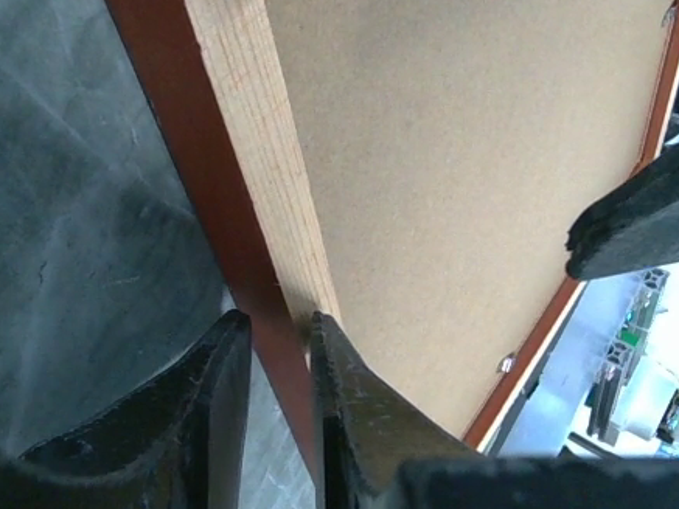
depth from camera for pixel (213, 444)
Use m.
0.091 metres.
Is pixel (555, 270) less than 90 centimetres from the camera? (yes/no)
Yes.
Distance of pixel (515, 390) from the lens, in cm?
38.2 centimetres.
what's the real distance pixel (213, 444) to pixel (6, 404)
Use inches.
1.7 inches.
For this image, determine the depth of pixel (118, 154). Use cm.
11.1 centimetres.
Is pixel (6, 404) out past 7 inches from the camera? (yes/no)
No.
